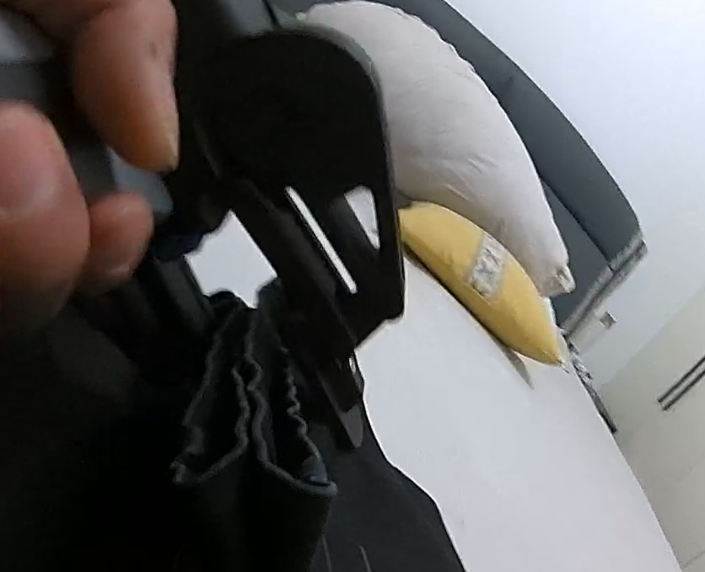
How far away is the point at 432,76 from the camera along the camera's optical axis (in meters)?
1.418

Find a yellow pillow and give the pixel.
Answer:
(483, 285)

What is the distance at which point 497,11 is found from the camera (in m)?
2.007

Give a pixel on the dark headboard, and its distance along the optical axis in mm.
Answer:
(584, 184), 2157 mm

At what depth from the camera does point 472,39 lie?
1.943m

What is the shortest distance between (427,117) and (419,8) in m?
0.833

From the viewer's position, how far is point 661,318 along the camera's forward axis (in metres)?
2.628

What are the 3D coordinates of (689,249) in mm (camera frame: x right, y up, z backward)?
(1855, 266, -2452)

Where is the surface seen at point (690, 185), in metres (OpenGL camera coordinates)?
(1.785, 0.584, -2.317)

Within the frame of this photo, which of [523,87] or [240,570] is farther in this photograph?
[523,87]

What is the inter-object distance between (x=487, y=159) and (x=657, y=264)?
167.2 cm

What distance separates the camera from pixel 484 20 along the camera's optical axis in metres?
2.015

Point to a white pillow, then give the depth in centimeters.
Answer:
(458,141), 137.6 centimeters

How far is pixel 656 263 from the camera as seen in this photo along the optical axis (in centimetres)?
247.3

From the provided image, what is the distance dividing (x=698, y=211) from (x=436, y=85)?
1892 mm

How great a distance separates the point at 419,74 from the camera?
4.611ft

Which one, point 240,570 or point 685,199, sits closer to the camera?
point 240,570

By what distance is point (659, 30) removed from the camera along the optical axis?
2.041m

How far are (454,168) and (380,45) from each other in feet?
1.376
